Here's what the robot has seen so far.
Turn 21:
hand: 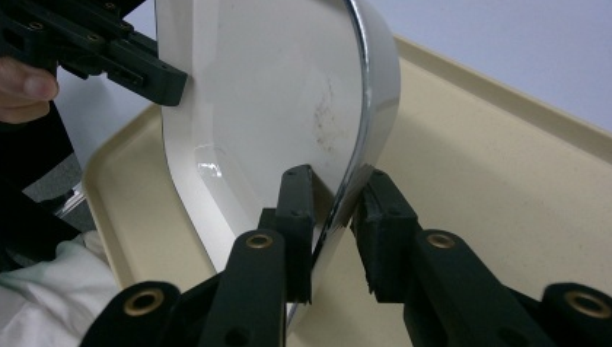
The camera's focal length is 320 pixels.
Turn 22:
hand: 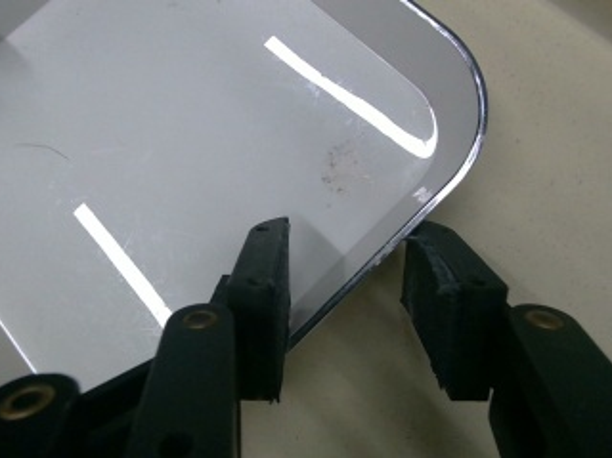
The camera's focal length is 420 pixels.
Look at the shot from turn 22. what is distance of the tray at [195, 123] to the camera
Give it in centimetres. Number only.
12.8

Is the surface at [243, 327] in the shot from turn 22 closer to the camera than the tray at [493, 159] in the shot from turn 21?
Yes.

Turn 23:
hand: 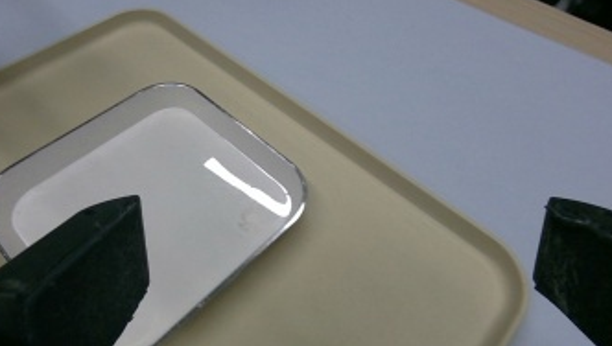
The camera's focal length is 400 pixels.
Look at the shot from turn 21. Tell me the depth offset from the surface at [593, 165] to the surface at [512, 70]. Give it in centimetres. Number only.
4.4

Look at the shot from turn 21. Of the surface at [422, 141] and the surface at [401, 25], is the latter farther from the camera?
Yes.

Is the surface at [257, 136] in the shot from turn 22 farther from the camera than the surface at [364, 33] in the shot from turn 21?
Yes.

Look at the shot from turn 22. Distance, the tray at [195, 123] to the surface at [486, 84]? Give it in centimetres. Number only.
8.7

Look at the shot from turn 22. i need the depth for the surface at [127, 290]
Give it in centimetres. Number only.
11.9

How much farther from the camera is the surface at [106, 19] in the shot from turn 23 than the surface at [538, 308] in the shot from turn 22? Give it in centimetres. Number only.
27.4

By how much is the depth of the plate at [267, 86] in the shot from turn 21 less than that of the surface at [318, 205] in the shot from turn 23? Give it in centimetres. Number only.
12.3

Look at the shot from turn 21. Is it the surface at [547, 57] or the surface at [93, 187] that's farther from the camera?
surface at [93, 187]

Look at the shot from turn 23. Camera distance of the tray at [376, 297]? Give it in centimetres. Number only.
22.0

